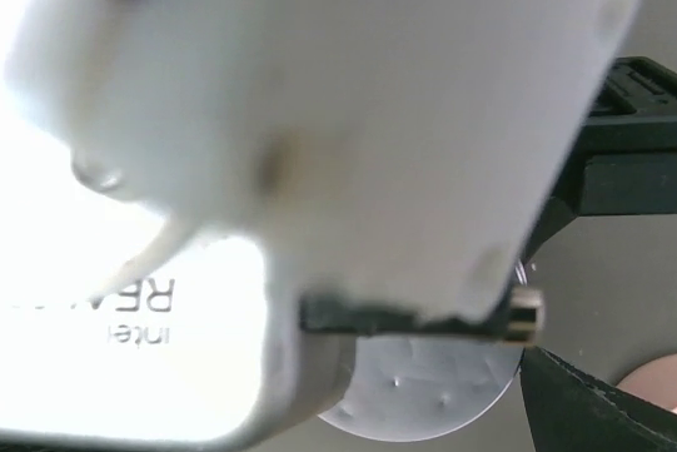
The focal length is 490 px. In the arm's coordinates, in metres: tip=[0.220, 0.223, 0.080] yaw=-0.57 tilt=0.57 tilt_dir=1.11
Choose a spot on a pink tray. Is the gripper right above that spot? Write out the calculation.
Pink tray: pixel (667, 383)
Going straight down, the gripper lands at: (373, 346)
Offset right in the image ≈ 0.112 m
Offset up in the image ≈ -0.029 m
Image right, in the arm's axes = (cos(yaw), sin(yaw)) = (cos(-0.57), sin(-0.57)) = (0.842, -0.540)
Image up, in the arm's axes = (-sin(yaw), cos(yaw)) = (0.540, 0.842)
Move = offset right × image right + offset up × image up = 0.112 × (0.842, -0.540) + (-0.029) × (0.540, 0.842) = (0.079, -0.085) m
Goal = tip + move = (0.220, 0.223) + (0.079, -0.085) = (0.299, 0.138) m
Length of the move = √(0.079² + (-0.085)²) = 0.116 m
Lined up (within 0.02 m)? 0.116 ≥ 0.02, so no
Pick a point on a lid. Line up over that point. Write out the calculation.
Lid: pixel (423, 400)
Going straight down, the gripper lands at: (373, 346)
Offset right in the image ≈ 0.015 m
Offset up in the image ≈ -0.016 m
Image right, in the arm's axes = (cos(yaw), sin(yaw)) = (cos(-0.57), sin(-0.57)) = (0.842, -0.540)
Image up, in the arm's axes = (-sin(yaw), cos(yaw)) = (0.540, 0.842)
Move = offset right × image right + offset up × image up = 0.015 × (0.842, -0.540) + (-0.016) × (0.540, 0.842) = (0.004, -0.022) m
Goal = tip + move = (0.220, 0.223) + (0.004, -0.022) = (0.224, 0.201) m
Length of the move = √(0.004² + (-0.022)²) = 0.022 m
Lined up before the move (within 0.02 m)? 0.022 ≥ 0.02, so no
